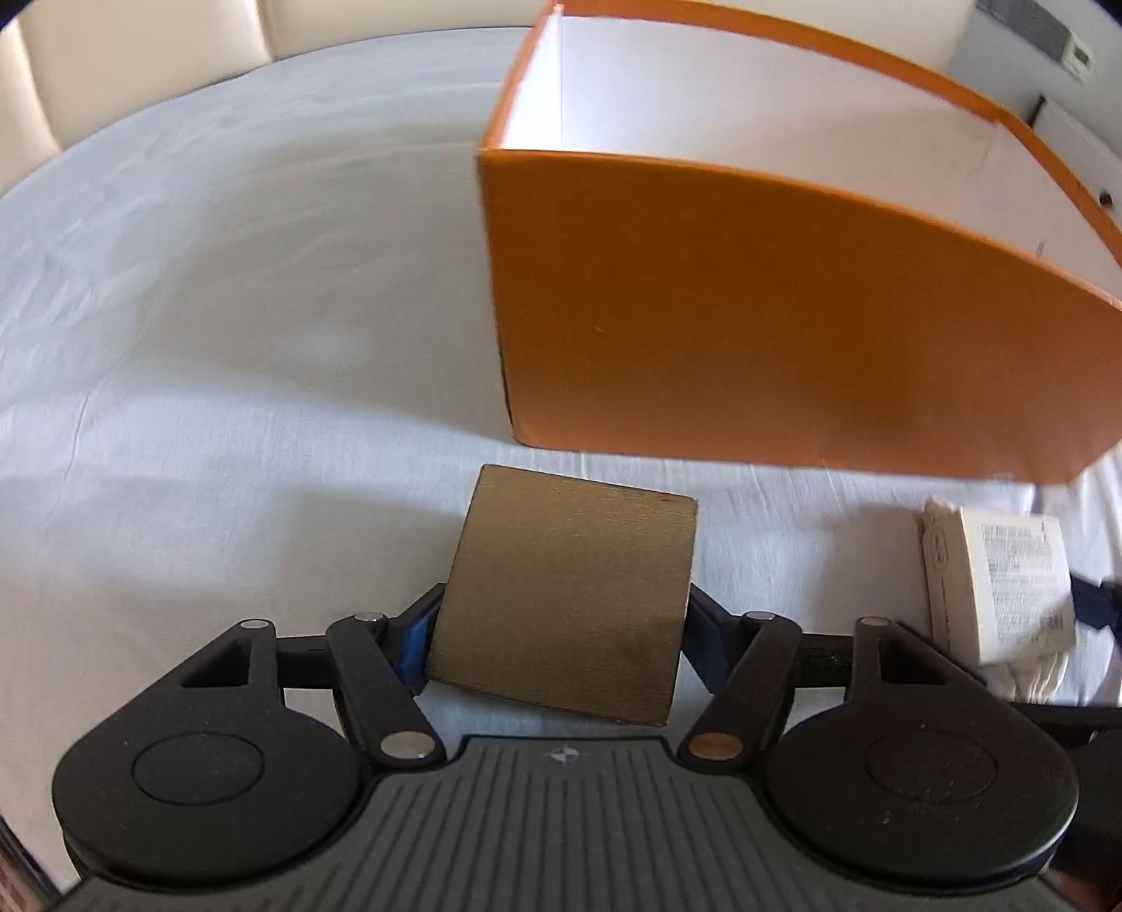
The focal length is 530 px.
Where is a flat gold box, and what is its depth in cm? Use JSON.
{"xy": [568, 596], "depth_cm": 11.6}
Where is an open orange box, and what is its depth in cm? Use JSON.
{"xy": [771, 337], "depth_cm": 12.7}
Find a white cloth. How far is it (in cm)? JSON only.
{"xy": [209, 315], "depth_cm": 21.9}
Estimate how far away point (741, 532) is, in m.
0.170
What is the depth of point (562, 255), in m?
0.112
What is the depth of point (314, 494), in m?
0.173
